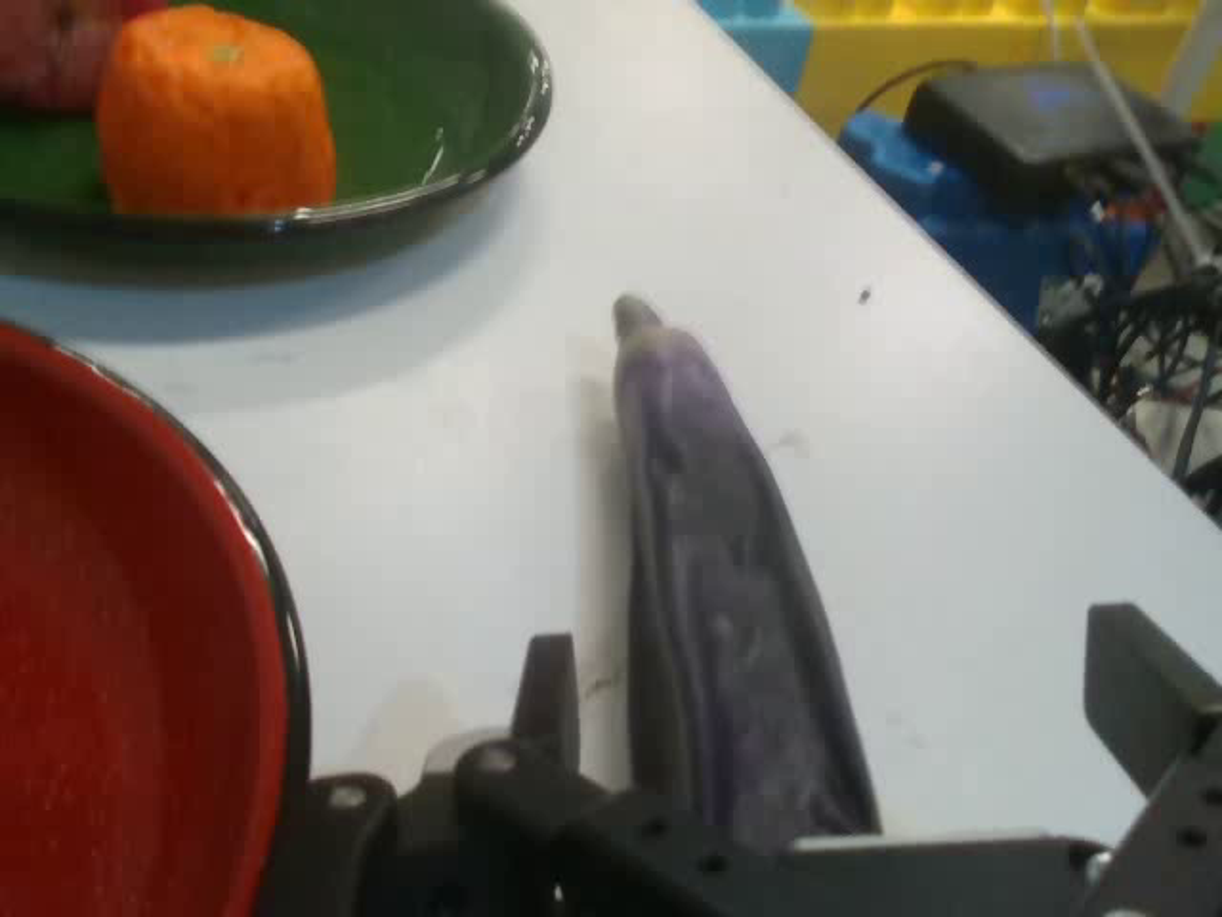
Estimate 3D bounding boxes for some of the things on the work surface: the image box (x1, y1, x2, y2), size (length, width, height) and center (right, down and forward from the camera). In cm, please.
- purple eggplant: [615, 296, 880, 852], [15.4, 3.8, 3.4], [1.7, 2.1, 26.3] cm

